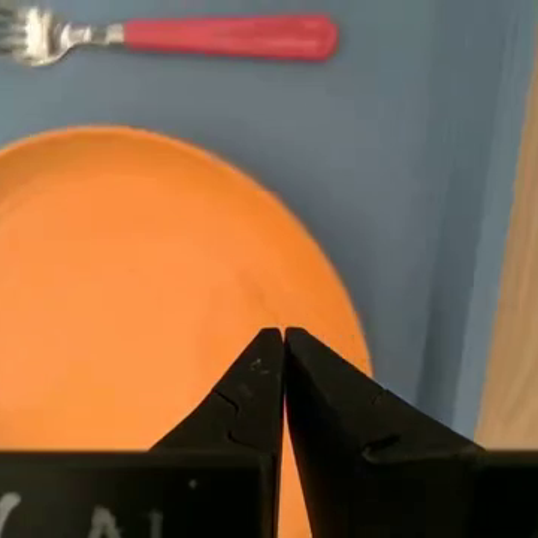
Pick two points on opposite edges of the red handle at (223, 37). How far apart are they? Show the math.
Actual size ~ 9.7 cm
Endpoints: (126, 37), (336, 37)
Apparent size = 336 - 126 = 210 px
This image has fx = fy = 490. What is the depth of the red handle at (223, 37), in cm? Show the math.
Distance = focal length * actual size / apparent size = 490 * 9.7 / 210 = 22.6 cm
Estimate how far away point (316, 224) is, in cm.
22.3
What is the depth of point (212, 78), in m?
0.227
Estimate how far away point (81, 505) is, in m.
0.036
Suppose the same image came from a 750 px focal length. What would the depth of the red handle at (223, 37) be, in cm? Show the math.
Distance = focal length * actual size / apparent size = 750 * 9.7 / 210 = 34.6 cm
